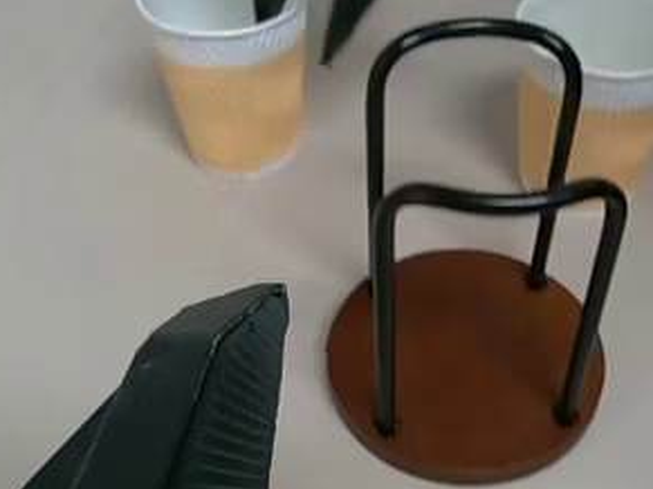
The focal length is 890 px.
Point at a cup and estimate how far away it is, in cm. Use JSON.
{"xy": [232, 66], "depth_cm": 36.1}
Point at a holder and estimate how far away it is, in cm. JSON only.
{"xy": [481, 328], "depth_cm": 34.5}
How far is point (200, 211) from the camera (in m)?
0.399
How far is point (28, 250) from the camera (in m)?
0.383
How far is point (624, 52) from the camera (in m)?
0.381
